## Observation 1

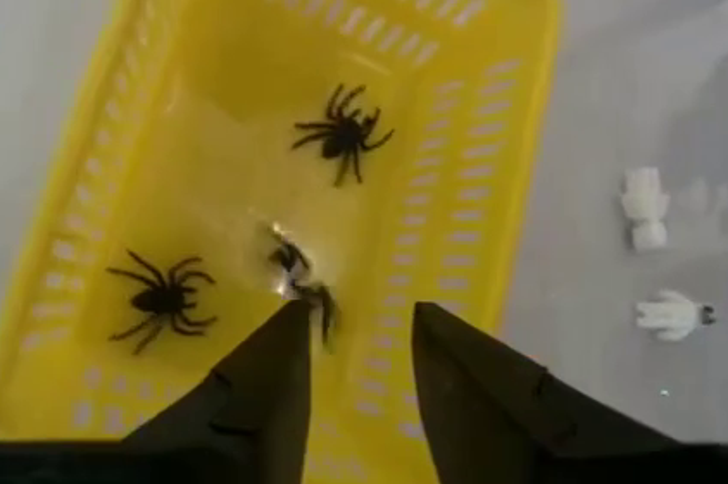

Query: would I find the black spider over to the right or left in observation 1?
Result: Left.
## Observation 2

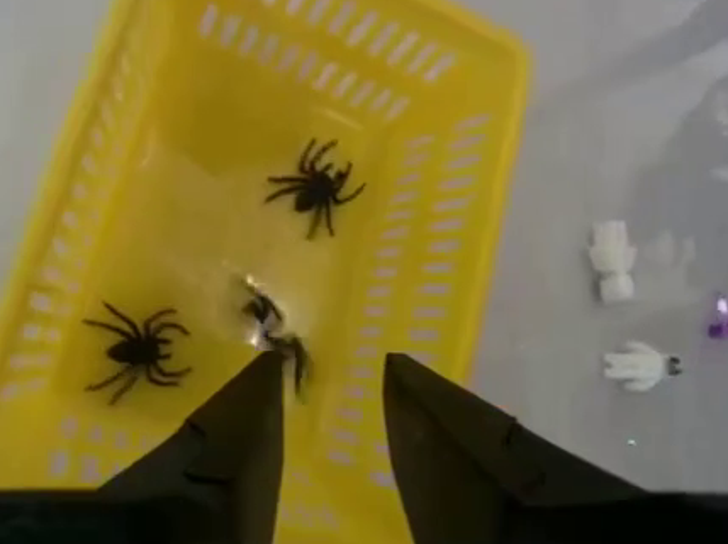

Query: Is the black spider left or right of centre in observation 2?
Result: Left.
